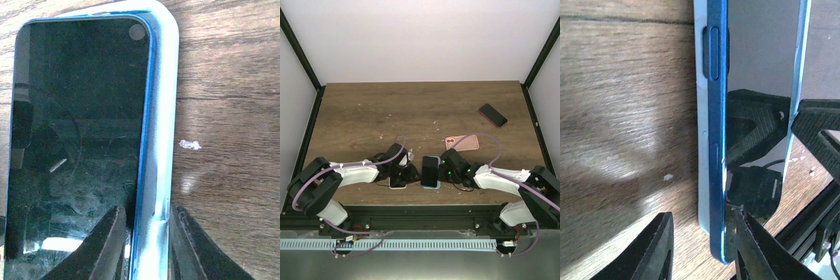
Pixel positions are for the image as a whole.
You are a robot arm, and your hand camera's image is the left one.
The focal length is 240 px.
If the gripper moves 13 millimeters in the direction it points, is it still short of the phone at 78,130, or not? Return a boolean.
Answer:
true
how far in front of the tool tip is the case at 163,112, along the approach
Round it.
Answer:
around 2 centimeters
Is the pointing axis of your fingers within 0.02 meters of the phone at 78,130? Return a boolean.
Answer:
false
